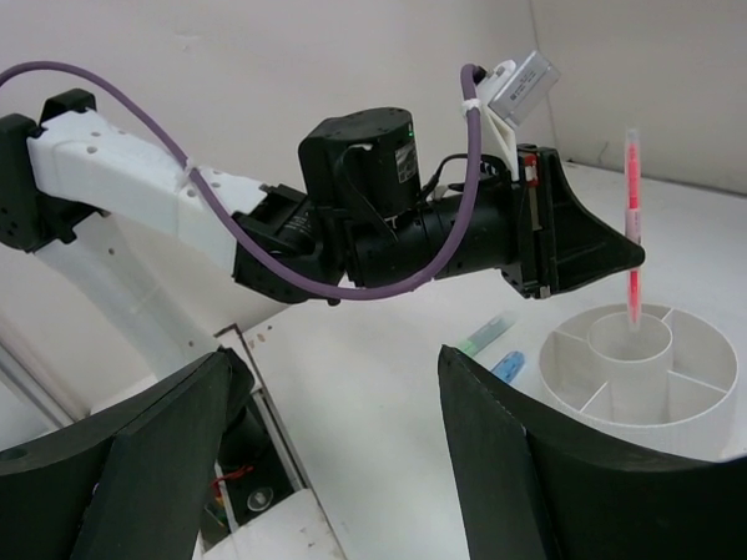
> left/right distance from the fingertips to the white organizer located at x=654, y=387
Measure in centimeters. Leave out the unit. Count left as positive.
-24.7
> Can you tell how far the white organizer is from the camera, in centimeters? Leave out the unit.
38.8
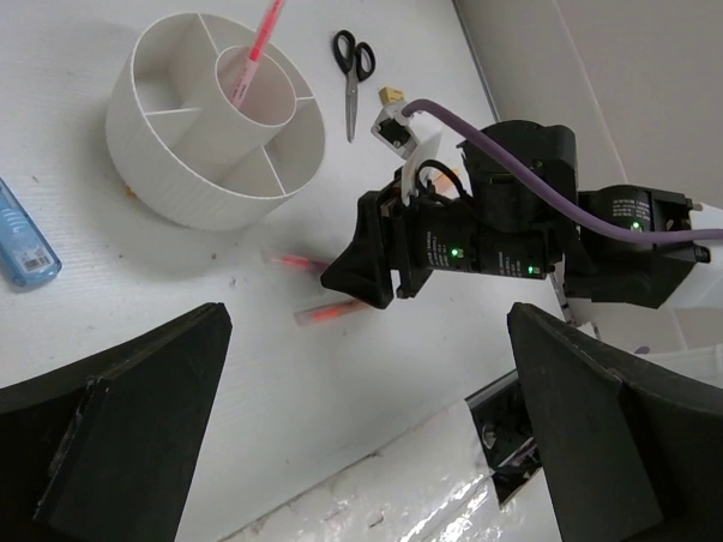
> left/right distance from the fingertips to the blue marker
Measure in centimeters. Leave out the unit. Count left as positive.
21.6
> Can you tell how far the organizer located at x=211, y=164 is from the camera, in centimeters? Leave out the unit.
35.0
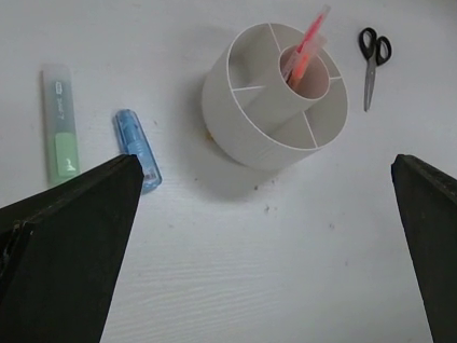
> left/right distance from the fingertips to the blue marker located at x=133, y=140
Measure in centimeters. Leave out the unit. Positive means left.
13.9
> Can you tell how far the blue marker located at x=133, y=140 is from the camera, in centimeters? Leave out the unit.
40.8
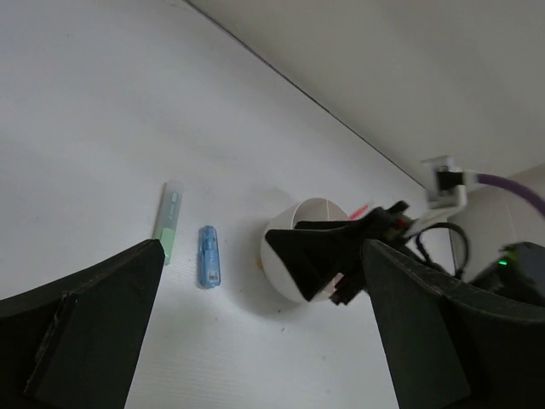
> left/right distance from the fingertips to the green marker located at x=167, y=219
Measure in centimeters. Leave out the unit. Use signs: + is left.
13.0
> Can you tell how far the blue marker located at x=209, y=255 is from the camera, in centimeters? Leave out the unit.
44.2
